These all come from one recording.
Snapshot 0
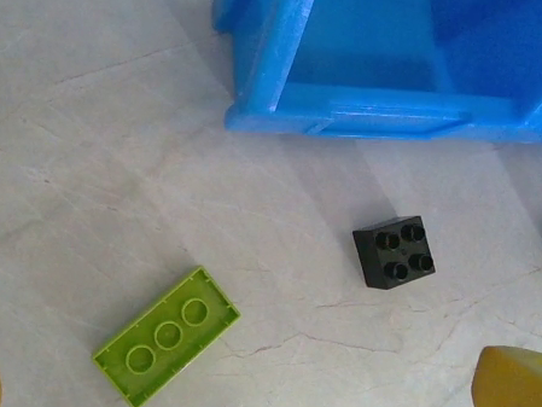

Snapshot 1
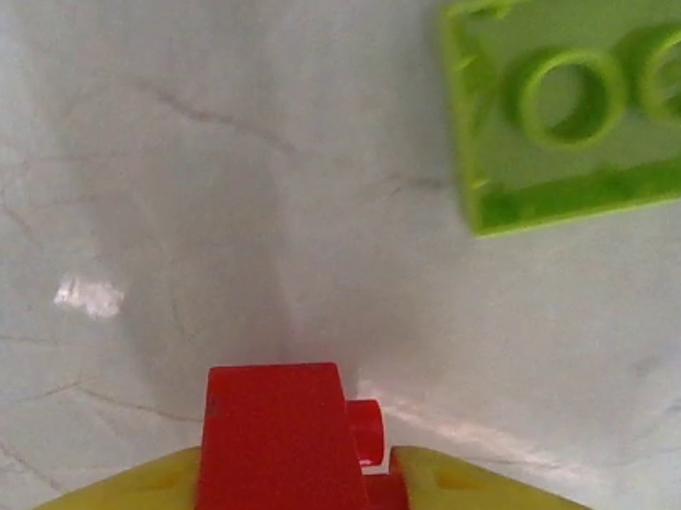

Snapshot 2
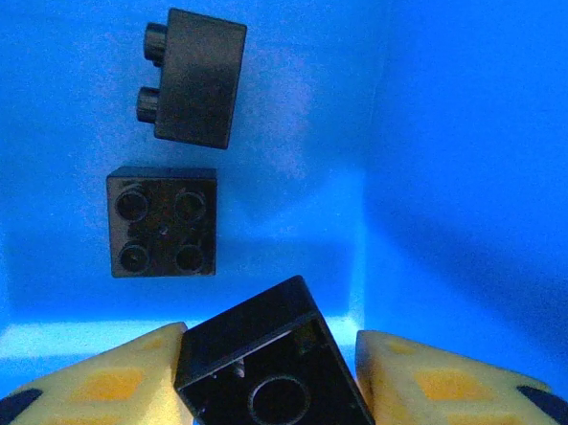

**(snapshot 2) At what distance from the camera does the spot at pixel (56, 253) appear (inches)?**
approximately 5.2 inches

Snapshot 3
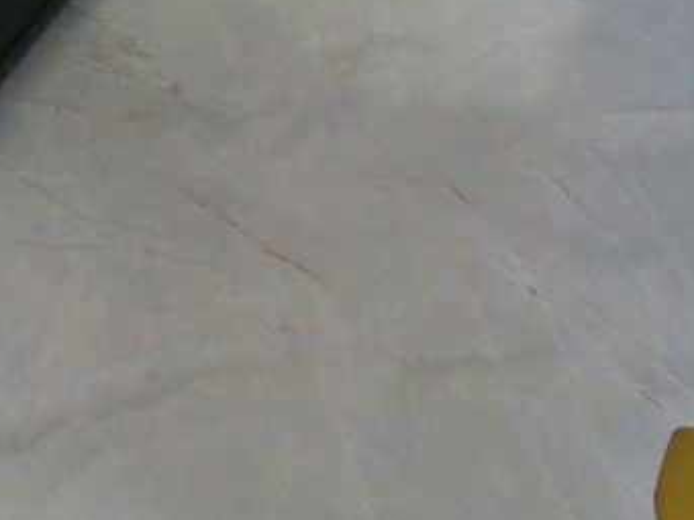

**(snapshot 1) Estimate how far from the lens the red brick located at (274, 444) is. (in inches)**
approximately 3.4 inches

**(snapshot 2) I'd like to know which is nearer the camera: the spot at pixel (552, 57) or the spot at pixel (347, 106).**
the spot at pixel (552, 57)

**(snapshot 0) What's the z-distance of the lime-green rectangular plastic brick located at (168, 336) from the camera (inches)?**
approximately 8.5 inches

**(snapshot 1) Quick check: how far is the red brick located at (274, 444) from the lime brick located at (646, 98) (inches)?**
approximately 2.6 inches

